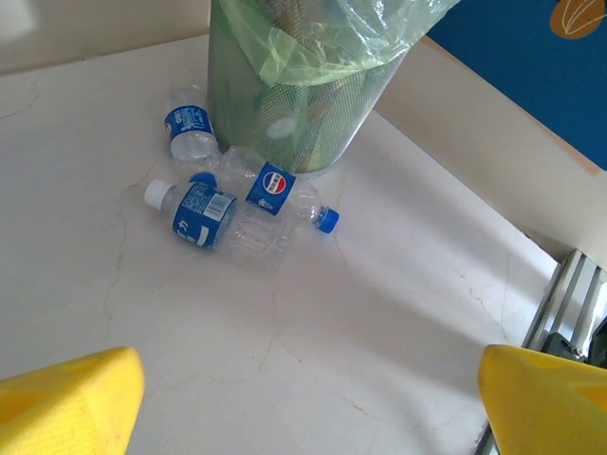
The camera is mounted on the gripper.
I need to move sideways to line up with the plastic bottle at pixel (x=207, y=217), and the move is 4.0 inches to the left.
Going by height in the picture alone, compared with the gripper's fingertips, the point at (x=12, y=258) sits higher.
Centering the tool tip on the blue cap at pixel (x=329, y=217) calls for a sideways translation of 1.1 inches to the right.
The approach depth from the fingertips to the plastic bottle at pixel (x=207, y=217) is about 10.8 inches.
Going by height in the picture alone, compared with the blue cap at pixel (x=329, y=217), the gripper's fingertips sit lower.
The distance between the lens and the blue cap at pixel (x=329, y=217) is 18.2 inches.
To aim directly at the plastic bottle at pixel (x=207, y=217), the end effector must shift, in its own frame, down.
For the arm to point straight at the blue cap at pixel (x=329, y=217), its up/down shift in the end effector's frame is 4.6 inches down.
